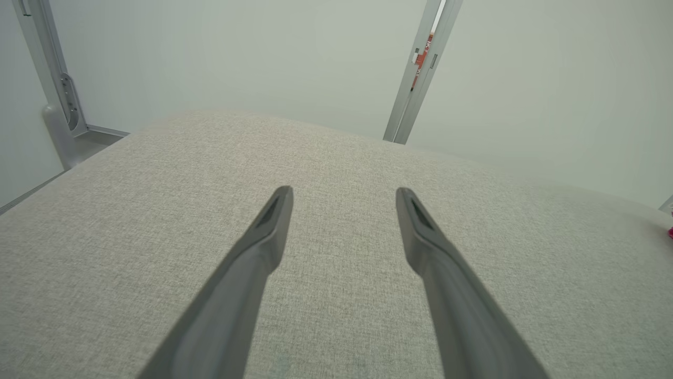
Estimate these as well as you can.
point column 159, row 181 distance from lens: 26 cm
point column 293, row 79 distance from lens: 71 cm
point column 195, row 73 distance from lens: 73 cm
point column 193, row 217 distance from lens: 23 cm
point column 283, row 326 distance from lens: 17 cm
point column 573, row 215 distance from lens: 36 cm
